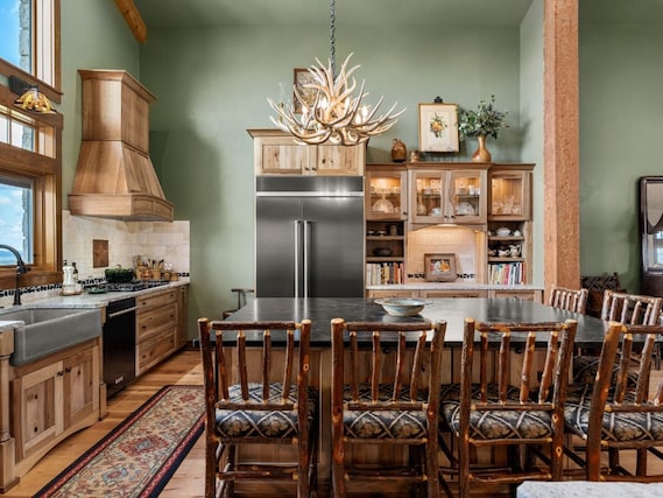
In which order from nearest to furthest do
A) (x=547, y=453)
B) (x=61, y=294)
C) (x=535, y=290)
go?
(x=547, y=453) → (x=61, y=294) → (x=535, y=290)

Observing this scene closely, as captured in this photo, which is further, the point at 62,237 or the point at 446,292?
the point at 446,292

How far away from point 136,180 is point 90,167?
1.37ft

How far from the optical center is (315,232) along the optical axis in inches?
194

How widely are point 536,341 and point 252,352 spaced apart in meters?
1.38

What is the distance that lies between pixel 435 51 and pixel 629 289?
3.74 m

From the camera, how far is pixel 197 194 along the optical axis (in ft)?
18.4

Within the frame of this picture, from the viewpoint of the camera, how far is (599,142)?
536 cm

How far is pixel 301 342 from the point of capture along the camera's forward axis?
1.78 meters

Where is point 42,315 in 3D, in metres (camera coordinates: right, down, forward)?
(-2.08, 0.48, 3.16)

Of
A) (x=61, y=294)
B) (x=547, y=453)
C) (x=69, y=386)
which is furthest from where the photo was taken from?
(x=61, y=294)

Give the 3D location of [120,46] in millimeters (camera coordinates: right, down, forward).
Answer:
(-2430, -2337, 5055)

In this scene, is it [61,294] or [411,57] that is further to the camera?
[411,57]

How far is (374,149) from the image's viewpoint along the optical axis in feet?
18.3

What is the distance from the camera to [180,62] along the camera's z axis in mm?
5576

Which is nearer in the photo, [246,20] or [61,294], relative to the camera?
[61,294]

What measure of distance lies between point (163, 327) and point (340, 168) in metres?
2.58

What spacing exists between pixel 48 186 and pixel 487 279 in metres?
4.59

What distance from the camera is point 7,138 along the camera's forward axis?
10.9ft

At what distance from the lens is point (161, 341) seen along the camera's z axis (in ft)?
15.2

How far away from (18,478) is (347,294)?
327 centimetres

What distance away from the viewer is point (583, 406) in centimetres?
199

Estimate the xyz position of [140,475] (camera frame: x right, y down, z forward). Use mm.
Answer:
(-1069, 1264, 2455)
